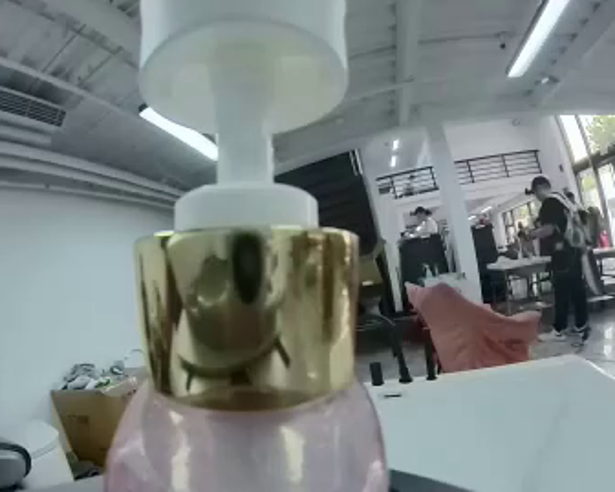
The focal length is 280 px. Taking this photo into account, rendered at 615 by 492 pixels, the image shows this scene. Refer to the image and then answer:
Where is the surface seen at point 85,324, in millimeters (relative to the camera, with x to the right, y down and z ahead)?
(-2176, 654, 2123)

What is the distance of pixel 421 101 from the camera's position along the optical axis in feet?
11.23

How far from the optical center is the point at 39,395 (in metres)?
1.41

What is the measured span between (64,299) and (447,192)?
14.333ft

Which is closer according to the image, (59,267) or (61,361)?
(61,361)

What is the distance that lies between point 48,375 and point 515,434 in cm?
311.0

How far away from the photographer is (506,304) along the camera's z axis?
321.5 cm

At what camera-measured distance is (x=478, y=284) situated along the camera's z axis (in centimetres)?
319.0

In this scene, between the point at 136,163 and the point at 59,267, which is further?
the point at 136,163

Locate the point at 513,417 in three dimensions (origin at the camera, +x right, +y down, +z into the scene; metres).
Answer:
(0.749, 0.540, 0.738)

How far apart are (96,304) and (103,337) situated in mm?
358

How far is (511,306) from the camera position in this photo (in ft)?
10.57

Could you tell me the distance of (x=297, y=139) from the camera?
384.8 centimetres

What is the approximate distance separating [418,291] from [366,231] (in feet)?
11.90

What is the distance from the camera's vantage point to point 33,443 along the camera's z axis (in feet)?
2.88

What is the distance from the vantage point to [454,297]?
57.55 inches

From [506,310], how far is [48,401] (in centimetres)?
507.9

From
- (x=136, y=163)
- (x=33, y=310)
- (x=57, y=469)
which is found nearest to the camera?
(x=57, y=469)

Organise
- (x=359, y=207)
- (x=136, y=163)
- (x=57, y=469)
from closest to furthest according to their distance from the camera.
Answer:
(x=57, y=469) < (x=136, y=163) < (x=359, y=207)

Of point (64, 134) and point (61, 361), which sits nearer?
point (61, 361)

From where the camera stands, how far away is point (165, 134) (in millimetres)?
2822

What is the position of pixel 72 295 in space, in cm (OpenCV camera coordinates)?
(-227.0, 34.8, 211.0)

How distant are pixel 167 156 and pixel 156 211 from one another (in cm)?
88.8
